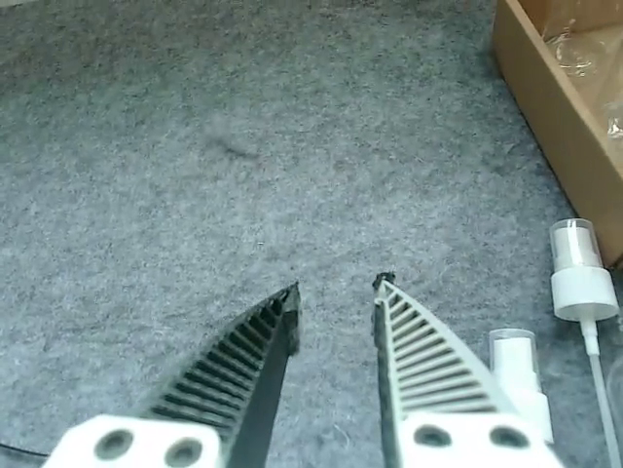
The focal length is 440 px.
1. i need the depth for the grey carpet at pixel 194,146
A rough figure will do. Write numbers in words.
twenty-seven centimetres
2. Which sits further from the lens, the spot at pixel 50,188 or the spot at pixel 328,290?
the spot at pixel 50,188
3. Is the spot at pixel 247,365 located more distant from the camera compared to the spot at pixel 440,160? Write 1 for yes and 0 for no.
0
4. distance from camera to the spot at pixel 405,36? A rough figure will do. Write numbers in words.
twenty-nine centimetres
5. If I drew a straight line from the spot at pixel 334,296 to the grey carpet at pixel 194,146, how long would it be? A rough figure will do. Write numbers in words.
thirteen centimetres
